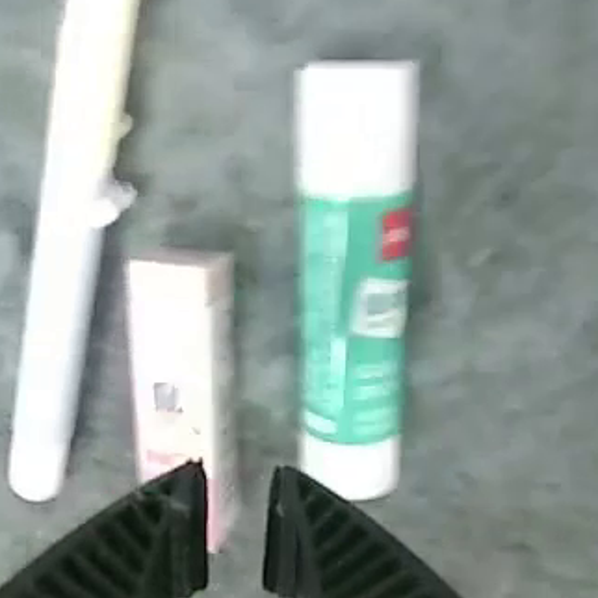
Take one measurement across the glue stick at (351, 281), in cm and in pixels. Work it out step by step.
Actual size ≈ 2.0 cm
Edges: (298, 281), (407, 281)
Apparent size = 407 − 298 = 109 px
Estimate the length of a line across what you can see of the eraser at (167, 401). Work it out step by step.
Actual size ≈ 2.1 cm
Edges: (132, 402), (233, 401)
Apparent size = √((233 − 132)² + (402 − 401)²) = 101 px
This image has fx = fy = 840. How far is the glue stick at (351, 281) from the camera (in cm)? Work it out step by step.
Distance = focal length × actual size / apparent size = 840 × 2.0 / 109 = 15.4 cm
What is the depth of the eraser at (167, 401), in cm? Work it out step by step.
Distance = focal length × actual size / apparent size = 840 × 2.1 / 101 = 17.5 cm
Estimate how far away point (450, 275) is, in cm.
17.0
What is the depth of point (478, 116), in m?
0.160
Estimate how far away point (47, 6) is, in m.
0.154
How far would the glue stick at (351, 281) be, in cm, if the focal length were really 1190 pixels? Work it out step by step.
Distance = focal length × actual size / apparent size = 1190 × 2.0 / 109 = 21.8 cm
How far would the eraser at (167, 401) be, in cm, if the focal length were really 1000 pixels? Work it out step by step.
Distance = focal length × actual size / apparent size = 1000 × 2.1 / 101 = 20.8 cm
